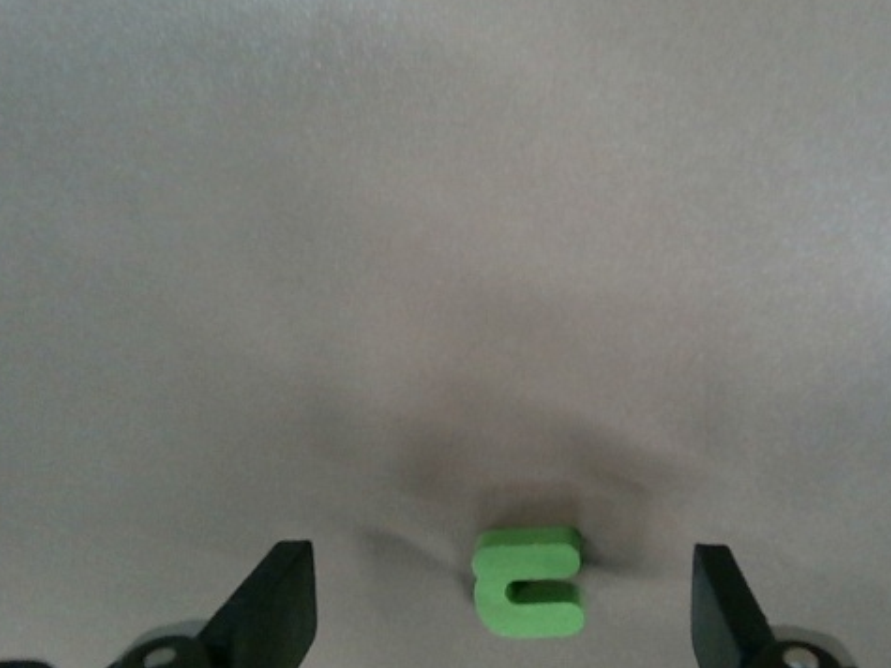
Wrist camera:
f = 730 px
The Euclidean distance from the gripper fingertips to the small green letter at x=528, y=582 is 0.007 meters.
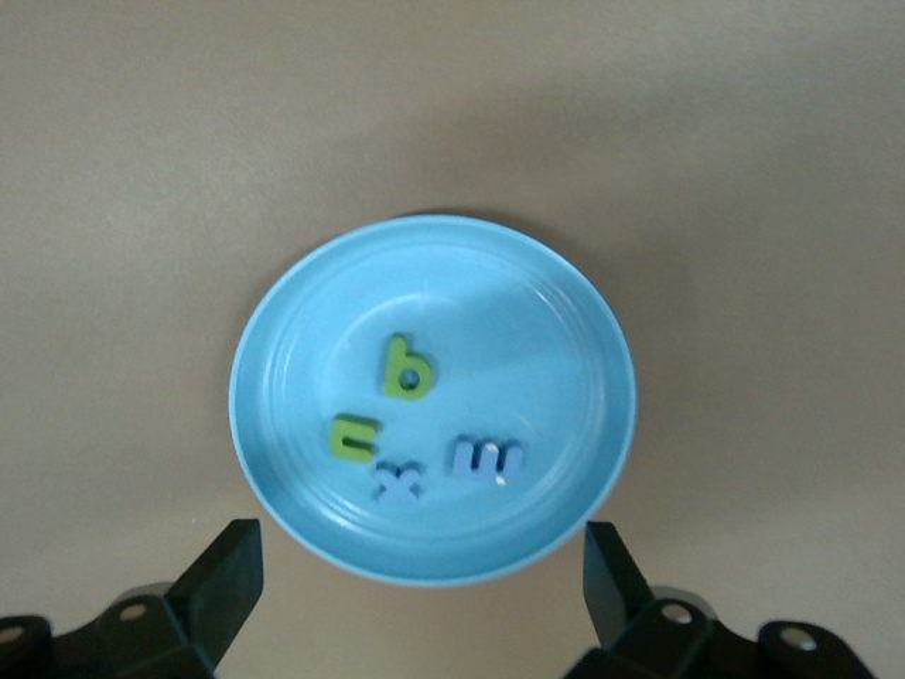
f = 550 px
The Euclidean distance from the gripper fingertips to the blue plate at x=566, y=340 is 0.149 meters.
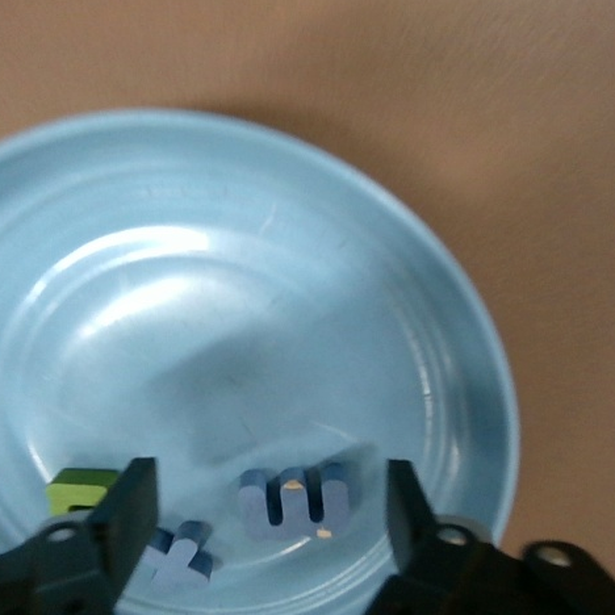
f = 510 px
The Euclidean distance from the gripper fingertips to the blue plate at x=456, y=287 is 0.090 meters.
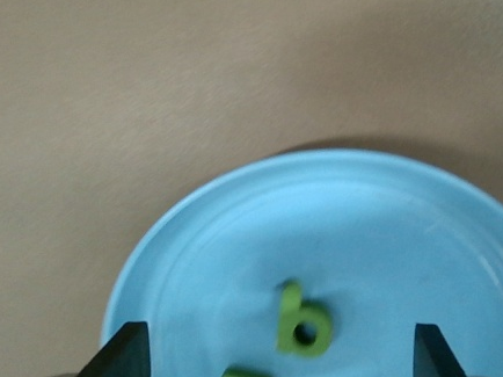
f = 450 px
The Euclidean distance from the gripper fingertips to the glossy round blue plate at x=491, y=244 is 0.093 meters.
